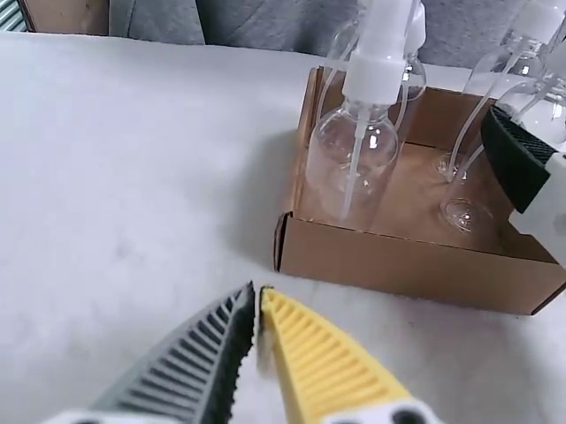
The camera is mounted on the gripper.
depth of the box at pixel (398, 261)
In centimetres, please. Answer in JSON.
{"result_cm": 20.7}
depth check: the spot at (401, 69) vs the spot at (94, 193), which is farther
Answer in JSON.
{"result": "spot at (94, 193)"}
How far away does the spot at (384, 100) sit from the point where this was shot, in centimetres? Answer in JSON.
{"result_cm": 16.7}
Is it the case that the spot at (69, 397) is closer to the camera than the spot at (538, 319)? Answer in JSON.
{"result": true}
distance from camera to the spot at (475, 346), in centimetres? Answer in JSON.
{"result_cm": 21.1}
